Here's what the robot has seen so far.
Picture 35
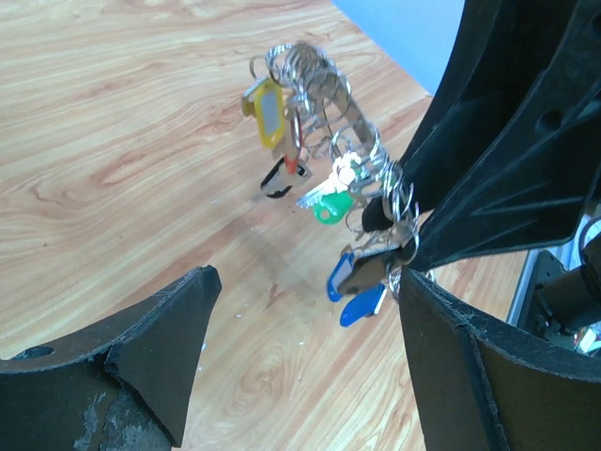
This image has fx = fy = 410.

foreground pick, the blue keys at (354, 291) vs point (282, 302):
The blue keys at (354, 291).
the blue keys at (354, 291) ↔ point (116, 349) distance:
13.1cm.
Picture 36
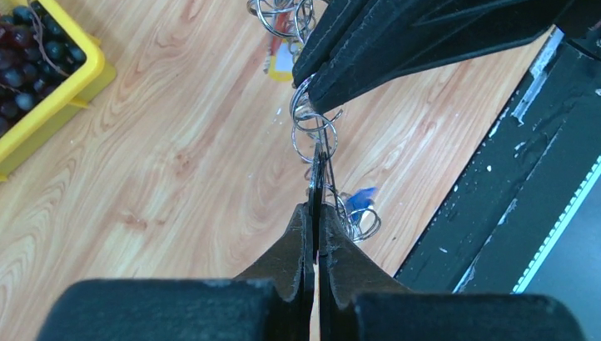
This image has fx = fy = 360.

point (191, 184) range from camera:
42.0cm.
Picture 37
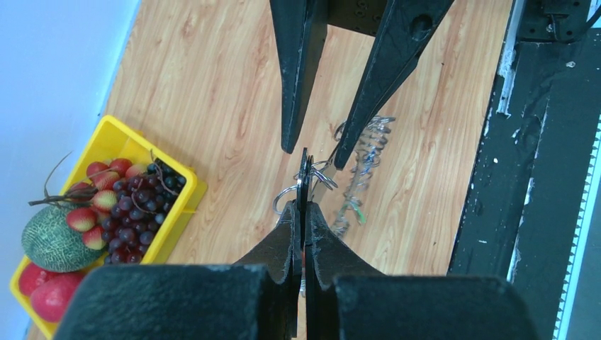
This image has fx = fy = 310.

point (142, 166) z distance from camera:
54.7cm.
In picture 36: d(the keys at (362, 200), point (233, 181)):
14.8cm.
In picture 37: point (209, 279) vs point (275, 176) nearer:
Point (209, 279).
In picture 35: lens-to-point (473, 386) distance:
8.2cm.
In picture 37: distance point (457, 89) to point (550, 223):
20.6cm.
